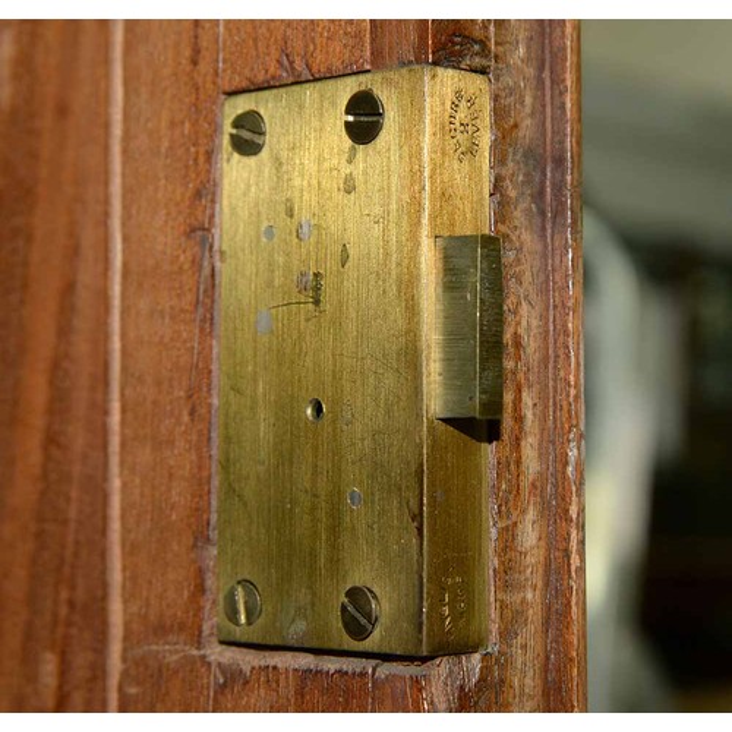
Query: What's the 3D distance the slotted screw at pixel column 359, row 612 to the mortise lock at pixel column 359, row 365? Use metres. Digits only.
Result: 0.032
Query: Find the depth of the slotted screw at pixel column 359, row 612. Use metres. Digits only.
Result: 0.286
Query: How much distance separates the camera from the mortise lock at pixel column 359, row 365? Use metres. Digits only.
Result: 0.287
Query: is the surface at column 186, row 625 closer than 0.67 m to the camera
Result: yes
Query: What is the depth value of the surface at column 158, row 122? Use metres. Digits only.
Result: 0.313
Query: What depth would a depth sensor at the camera report for the surface at column 155, row 305? Use metres. Digits only.
Result: 0.310
Query: Where along the depth axis is the surface at column 511, row 286, counting from the camera? Use metres. Digits only.
Result: 0.286
